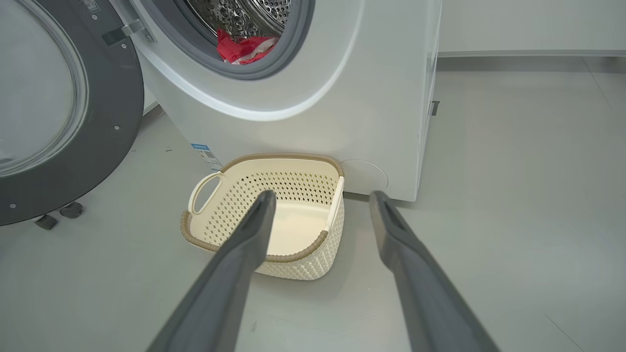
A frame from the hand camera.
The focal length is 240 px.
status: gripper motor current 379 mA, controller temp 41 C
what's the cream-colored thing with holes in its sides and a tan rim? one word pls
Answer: Basket
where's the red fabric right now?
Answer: The red fabric is inside the drum of the washing machine.
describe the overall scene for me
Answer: The view looks down at a white front-loading washing machine with its round door swung open and something red inside the drum. A cream perforated basket sits on the pale grey floor in front of it. Two dark gripper fingers reach in from the bottom of the frame.
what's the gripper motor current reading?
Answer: The gripper motor current is 379 mA.
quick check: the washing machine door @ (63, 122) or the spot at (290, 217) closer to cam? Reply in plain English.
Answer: Comparing how far the washing machine door @ (63, 122) and the spot at (290, 217) are from the camera, the nearer is the washing machine door @ (63, 122).
